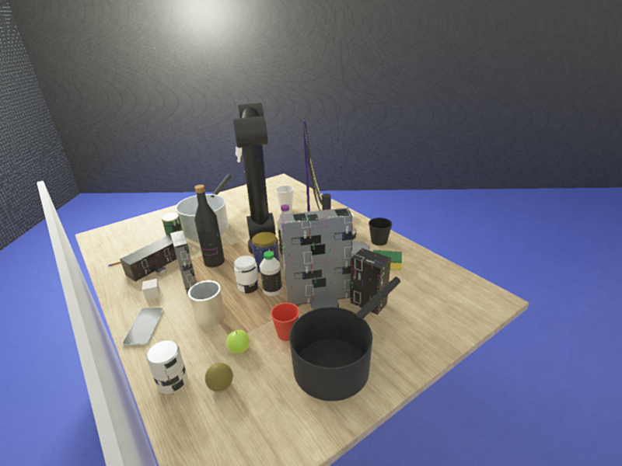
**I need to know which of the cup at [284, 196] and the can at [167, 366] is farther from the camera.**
cup

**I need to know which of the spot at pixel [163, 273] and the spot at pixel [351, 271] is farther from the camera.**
spot at pixel [163, 273]

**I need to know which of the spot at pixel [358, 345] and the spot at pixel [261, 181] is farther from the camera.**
spot at pixel [261, 181]

